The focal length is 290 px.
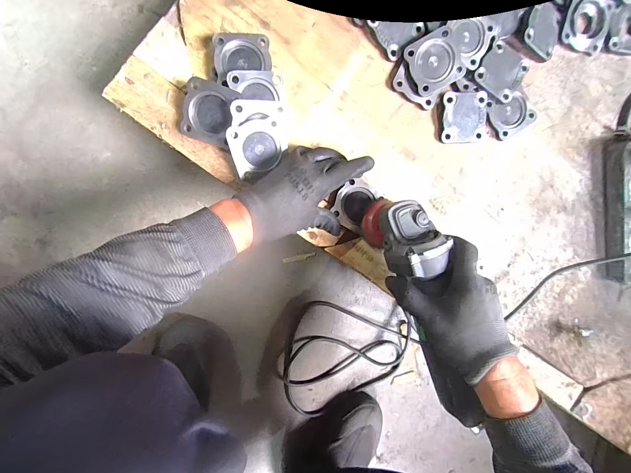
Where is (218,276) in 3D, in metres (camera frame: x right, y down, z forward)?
(-0.167, 0.069, 0.508)

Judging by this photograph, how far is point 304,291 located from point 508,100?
435 millimetres

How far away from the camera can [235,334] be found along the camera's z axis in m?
0.52

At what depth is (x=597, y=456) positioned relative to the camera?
1.967ft

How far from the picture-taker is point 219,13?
371 millimetres

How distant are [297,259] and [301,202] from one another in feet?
0.69

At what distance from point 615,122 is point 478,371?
484 mm

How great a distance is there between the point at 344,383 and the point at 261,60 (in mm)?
544

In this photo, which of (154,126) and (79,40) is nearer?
(154,126)

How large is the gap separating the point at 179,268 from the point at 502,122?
0.49 m

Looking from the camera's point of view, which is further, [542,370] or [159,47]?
[542,370]

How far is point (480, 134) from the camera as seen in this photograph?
435mm

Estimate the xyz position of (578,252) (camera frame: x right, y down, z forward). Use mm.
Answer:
(430, 26, 480)

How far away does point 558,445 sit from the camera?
260 mm

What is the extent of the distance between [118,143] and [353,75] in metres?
0.38

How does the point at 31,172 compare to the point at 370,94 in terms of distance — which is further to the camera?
the point at 31,172

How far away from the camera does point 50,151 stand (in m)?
0.46

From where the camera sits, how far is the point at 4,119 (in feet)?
1.46

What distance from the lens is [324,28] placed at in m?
0.40

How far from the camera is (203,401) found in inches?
19.01

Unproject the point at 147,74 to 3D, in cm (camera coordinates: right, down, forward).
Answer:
(-20.8, -20.0, 36.3)
